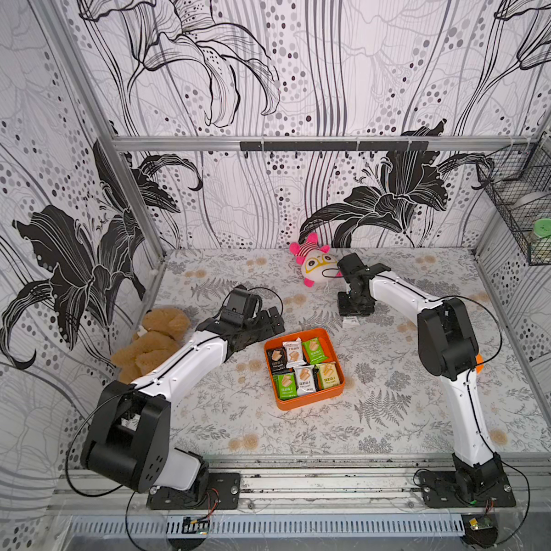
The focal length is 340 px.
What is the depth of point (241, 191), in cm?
107.9
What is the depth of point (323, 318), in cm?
105.7
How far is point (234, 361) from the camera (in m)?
0.962
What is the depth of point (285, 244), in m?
1.250
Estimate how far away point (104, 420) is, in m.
0.439
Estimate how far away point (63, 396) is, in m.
0.793
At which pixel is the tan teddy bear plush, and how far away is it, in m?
(163, 327), 0.930 m
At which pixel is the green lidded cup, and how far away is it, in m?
(547, 236), 0.732 m
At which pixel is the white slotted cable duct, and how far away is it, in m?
(79, 526), 0.723 m
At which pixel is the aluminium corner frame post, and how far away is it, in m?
(123, 175), 0.995 m
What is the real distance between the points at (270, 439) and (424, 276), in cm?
73.0
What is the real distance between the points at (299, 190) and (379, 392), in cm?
65.9
